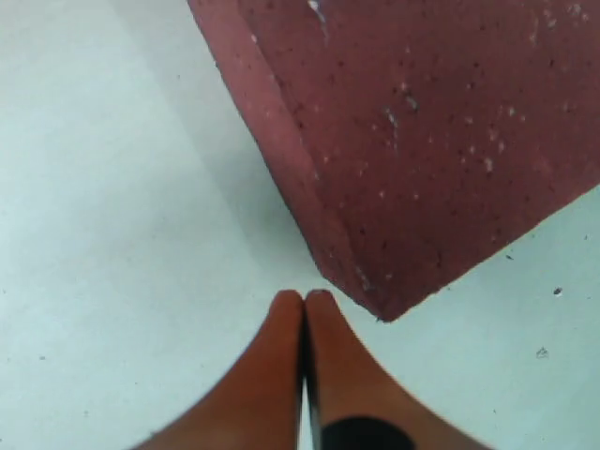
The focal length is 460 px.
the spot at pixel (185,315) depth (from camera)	6.5 inches
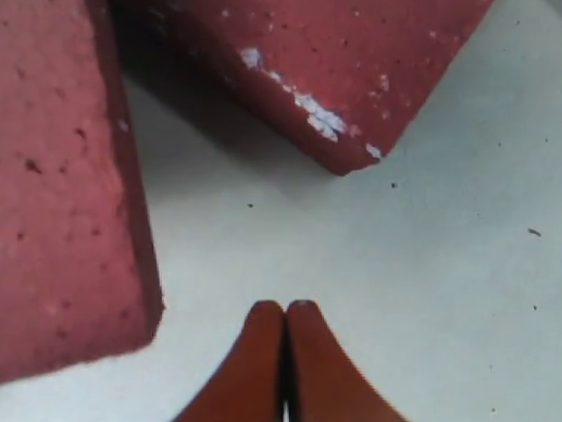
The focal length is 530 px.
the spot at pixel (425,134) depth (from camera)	8.0 inches
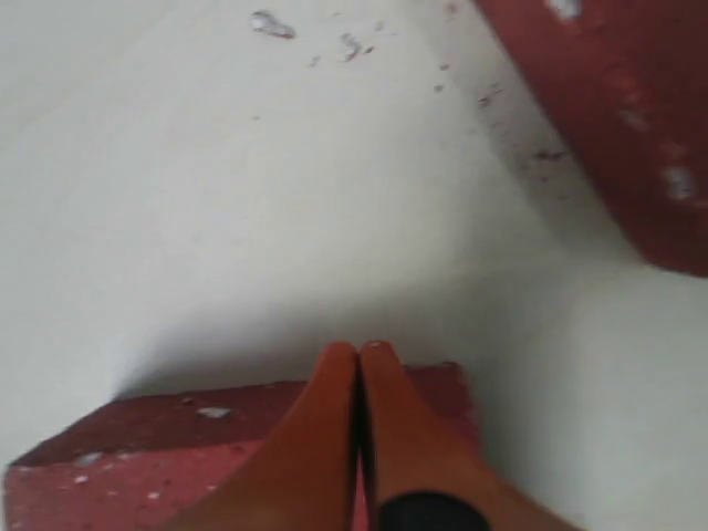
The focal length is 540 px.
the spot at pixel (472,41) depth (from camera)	7.0 inches
